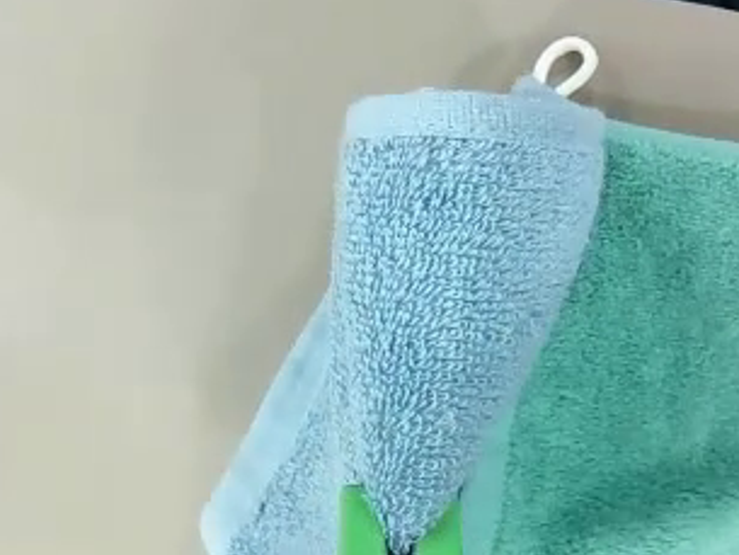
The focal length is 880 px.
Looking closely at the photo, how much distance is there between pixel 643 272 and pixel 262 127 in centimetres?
16.3

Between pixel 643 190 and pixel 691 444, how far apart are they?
0.296 feet

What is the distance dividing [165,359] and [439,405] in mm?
267

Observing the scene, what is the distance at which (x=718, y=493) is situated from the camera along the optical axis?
0.286 meters

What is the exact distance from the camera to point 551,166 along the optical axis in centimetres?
14.3

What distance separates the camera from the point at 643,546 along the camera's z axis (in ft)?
0.943

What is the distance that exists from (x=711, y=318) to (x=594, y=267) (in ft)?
0.145

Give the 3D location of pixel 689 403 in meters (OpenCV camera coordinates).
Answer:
(0.111, 0.043, 0.290)

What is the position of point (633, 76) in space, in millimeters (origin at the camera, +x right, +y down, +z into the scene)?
(97, -75, 309)

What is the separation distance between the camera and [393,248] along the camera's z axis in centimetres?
13.8

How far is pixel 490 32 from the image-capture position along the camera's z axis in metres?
0.325

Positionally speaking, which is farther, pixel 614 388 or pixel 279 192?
pixel 279 192

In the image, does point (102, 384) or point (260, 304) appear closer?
point (260, 304)

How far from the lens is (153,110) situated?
373mm

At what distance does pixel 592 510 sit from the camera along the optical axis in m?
0.294

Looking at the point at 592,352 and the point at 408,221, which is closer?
the point at 408,221

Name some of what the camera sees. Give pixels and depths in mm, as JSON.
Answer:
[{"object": "blue-grey towel", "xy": [427, 333], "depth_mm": 136}, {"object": "mint green towel", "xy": [732, 384], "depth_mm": 285}]

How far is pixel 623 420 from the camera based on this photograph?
0.295 m
